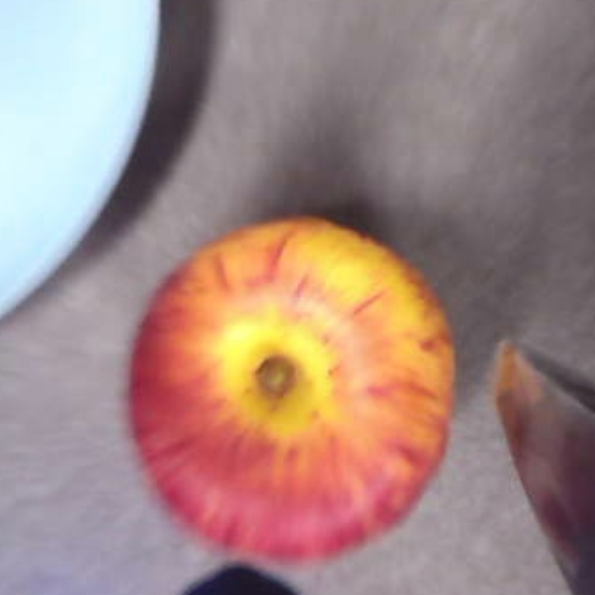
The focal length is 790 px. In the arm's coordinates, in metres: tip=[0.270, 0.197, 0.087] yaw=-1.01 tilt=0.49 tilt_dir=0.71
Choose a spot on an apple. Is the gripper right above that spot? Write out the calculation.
Apple: pixel (291, 381)
Going straight down, the gripper lands at: (233, 356)
Offset right in the image ≈ 0.011 m
Offset up in the image ≈ -0.005 m
Image right, in the arm's axes = (cos(yaw), sin(yaw)) = (cos(-1.01), sin(-1.01)) = (0.532, -0.847)
Image up, in the arm's axes = (-sin(yaw), cos(yaw)) = (0.847, 0.532)
Move = offset right · image right + offset up · image up = 0.011 · (0.532, -0.847) + (-0.005) · (0.847, 0.532) = (0.002, -0.012) m
New position = tip + move = (0.270, 0.197) + (0.002, -0.012) = (0.272, 0.185) m
Distance to move = √(0.002² + (-0.012)²) = 0.012 m
Lined up (within 0.02 m)? 0.012 < 0.02, so yes
